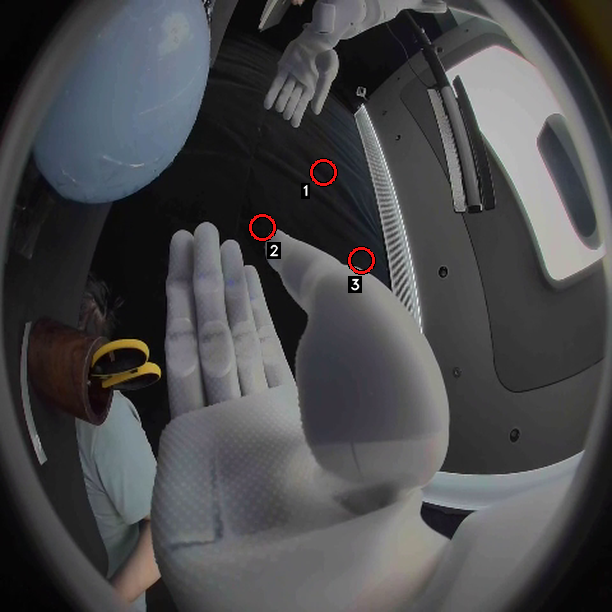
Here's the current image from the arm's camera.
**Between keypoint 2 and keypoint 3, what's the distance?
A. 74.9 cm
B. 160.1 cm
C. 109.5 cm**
A.

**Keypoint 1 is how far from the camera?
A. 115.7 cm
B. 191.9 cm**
A.

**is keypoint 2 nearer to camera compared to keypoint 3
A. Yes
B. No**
A.

